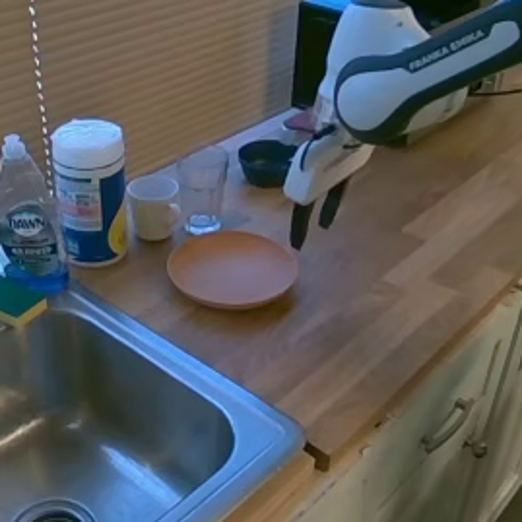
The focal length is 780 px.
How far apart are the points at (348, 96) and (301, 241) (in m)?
0.281
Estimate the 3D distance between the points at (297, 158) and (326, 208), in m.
0.185
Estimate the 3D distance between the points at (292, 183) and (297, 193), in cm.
1.5
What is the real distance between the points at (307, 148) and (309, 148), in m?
0.005
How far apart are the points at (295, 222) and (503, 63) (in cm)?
38.4
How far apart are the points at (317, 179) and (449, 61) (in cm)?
26.0
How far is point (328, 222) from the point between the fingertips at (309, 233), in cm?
4.2
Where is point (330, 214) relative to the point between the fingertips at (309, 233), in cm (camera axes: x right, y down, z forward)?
3.4, -2.8, 1.4
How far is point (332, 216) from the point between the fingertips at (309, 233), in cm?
4.7
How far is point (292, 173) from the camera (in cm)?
100.3
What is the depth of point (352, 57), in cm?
95.5
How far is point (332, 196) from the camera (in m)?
1.139
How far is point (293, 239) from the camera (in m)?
1.100
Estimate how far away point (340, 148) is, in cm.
102.6
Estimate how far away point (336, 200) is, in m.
1.138
